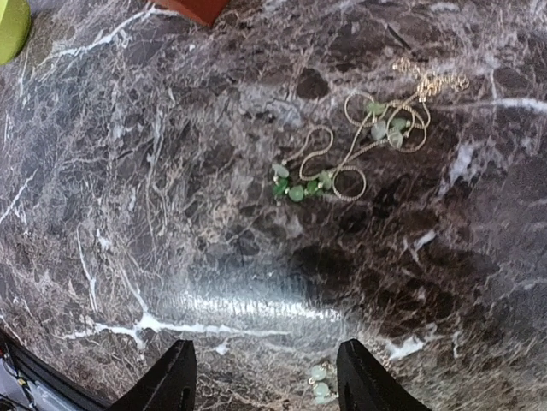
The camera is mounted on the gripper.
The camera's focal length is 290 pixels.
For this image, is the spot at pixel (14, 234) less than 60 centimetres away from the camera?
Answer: yes
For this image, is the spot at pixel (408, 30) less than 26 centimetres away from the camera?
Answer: yes
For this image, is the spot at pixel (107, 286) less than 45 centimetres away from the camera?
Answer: yes
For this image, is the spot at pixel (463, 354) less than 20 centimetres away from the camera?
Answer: yes
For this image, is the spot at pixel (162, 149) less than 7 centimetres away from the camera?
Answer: no
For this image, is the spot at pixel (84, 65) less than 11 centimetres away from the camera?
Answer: no
